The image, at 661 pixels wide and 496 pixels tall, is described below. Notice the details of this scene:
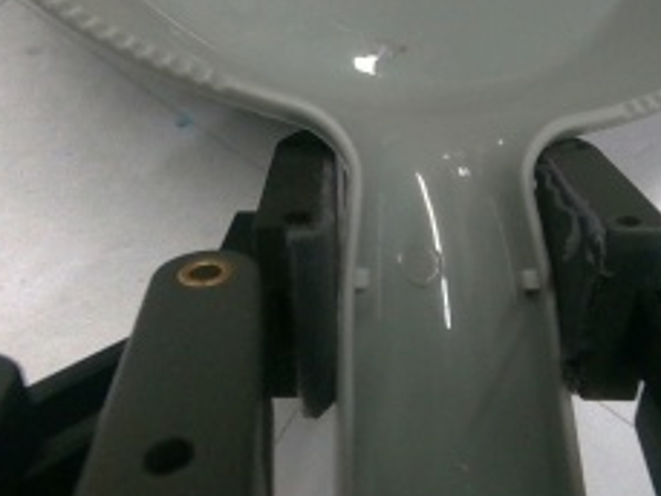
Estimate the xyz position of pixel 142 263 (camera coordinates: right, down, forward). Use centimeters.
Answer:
(-3.4, 0.3, 11.8)

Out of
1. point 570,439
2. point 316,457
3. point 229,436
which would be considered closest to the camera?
point 229,436

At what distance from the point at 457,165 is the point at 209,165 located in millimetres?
51

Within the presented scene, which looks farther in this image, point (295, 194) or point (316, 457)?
point (316, 457)

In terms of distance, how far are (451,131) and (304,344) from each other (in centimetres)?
4.5

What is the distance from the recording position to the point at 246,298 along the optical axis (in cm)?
7.4

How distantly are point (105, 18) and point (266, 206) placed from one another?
41 mm

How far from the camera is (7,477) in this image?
61mm

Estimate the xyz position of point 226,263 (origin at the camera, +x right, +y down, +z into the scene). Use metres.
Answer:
(-0.013, 0.002, 0.081)

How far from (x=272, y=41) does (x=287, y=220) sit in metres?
0.054

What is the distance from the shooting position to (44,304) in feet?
0.376

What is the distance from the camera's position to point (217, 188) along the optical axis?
12.3cm

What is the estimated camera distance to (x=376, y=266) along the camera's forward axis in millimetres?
91

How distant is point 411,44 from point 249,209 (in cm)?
4.6

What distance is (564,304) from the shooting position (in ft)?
0.276

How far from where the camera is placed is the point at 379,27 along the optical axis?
12.6 cm

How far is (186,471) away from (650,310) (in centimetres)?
5.8

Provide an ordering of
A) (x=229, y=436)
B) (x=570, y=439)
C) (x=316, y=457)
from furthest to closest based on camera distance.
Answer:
(x=316, y=457) > (x=570, y=439) > (x=229, y=436)

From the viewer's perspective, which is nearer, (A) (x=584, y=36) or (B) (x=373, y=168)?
(B) (x=373, y=168)

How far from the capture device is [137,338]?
0.224 ft

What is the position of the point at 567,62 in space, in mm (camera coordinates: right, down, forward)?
(50, -39, 128)

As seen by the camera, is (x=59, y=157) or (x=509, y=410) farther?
(x=59, y=157)

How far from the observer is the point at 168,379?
0.063 metres
